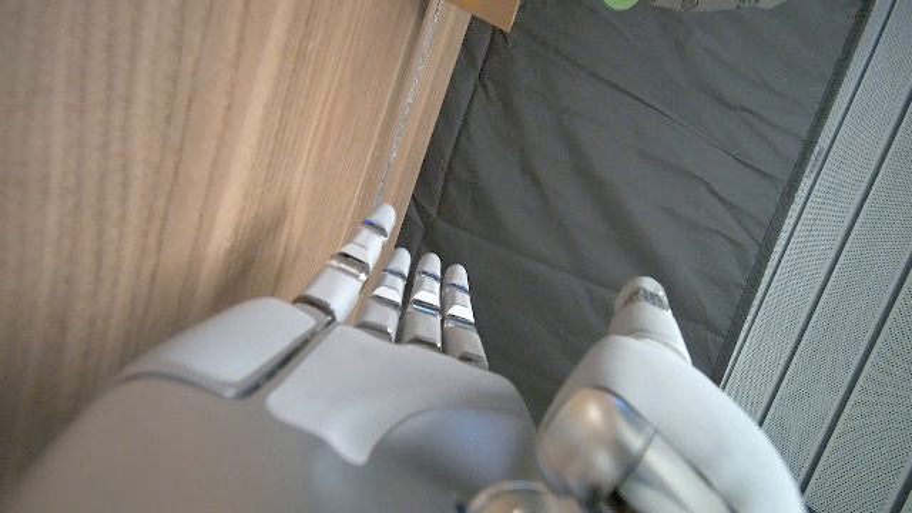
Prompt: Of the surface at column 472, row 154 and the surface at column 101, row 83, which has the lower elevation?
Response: It's the surface at column 101, row 83.

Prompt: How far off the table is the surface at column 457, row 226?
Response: Its height is 11 cm.

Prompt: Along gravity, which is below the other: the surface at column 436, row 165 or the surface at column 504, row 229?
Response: It's the surface at column 436, row 165.

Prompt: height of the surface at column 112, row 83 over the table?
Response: Its height is 0 cm.

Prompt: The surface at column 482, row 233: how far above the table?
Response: Its height is 17 cm.

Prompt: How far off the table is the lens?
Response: The camera is at 10 cm.

